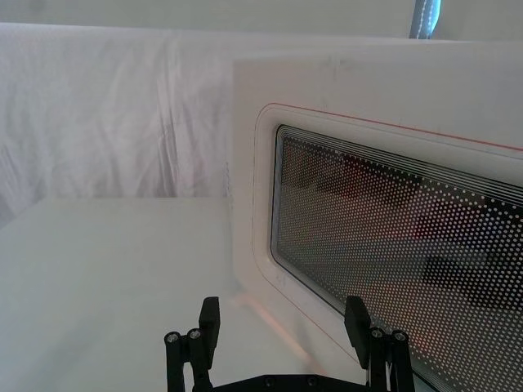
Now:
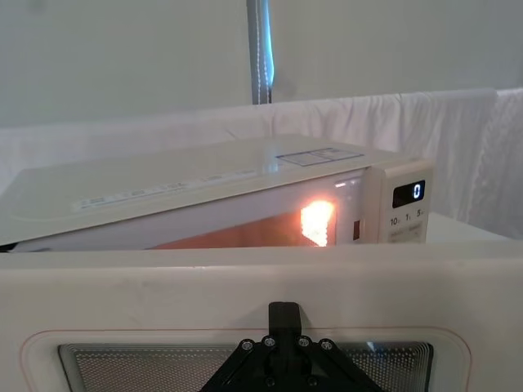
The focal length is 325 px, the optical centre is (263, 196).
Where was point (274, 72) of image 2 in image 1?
[438, 19]
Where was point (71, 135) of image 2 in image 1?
[258, 41]
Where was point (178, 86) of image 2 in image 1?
[339, 24]
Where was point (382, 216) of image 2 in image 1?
out of view
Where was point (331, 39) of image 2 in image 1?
out of view
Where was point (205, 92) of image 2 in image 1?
[363, 33]
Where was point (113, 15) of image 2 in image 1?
out of view
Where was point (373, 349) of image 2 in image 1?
out of view
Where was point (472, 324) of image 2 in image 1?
out of view
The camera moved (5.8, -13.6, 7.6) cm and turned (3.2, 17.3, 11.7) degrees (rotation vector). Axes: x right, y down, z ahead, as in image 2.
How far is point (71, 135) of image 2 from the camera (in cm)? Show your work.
Same point in image 1: (258, 41)
Lens distortion: small
Corrected for the turn = (258, 41) rotated by (-3.2, -17.3, -11.7) degrees = (127, 68)
Parallax in y = 68 − 135 = -67 px
Pixels from centre = 68 − 196 = -128 px
Depth = (focal length × move down − pixels from centre × move ahead) ÷ parallax = (325 × (-13.6) − (-128) × 7.6) ÷ (-67) = (-4420 − (-972.8)) ÷ (-67) = -3447.2 ÷ (-67) = 51.5 cm
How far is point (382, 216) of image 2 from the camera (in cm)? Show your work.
Same point in image 1: out of view, so can't triangulate
Depth ≈ 34.4 cm
